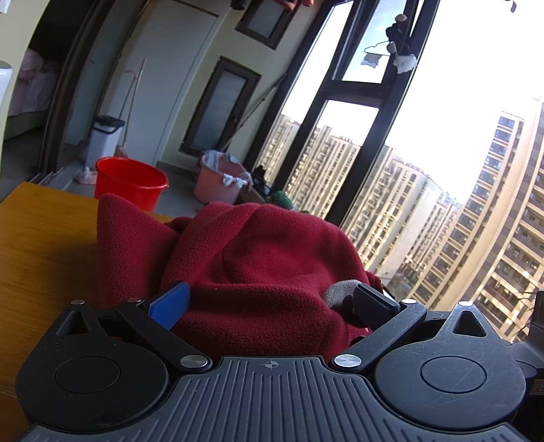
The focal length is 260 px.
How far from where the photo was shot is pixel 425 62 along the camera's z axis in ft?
3.470

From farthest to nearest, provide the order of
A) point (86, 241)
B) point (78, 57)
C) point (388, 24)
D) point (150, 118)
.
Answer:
1. point (150, 118)
2. point (388, 24)
3. point (78, 57)
4. point (86, 241)

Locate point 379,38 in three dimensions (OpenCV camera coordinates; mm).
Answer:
(747, -1259, 1357)

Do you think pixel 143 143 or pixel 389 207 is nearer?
pixel 389 207

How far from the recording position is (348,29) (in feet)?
4.923

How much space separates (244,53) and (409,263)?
2.152m

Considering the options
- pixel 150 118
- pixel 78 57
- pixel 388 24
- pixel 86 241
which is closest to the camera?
pixel 86 241

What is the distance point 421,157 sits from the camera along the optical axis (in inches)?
42.76

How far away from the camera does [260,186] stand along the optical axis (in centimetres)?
216.2

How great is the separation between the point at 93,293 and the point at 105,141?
1689mm

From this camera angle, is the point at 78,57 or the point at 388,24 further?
the point at 388,24

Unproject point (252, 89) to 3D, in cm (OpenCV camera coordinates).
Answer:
(-17.6, -122.7, 221.7)

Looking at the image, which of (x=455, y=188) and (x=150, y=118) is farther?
(x=150, y=118)

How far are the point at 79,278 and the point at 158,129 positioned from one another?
2220mm

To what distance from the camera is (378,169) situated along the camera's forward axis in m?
1.289

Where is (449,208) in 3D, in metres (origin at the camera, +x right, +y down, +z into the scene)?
(0.773, -0.055, 0.942)

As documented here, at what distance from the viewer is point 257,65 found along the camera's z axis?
2114 millimetres

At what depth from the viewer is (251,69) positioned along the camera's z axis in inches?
83.15

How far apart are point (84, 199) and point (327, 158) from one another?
157.4 cm

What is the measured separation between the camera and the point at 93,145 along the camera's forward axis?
1404mm

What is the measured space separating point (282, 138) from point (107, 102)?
61.86 inches

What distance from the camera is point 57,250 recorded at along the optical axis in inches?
6.74

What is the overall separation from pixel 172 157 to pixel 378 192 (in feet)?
5.977
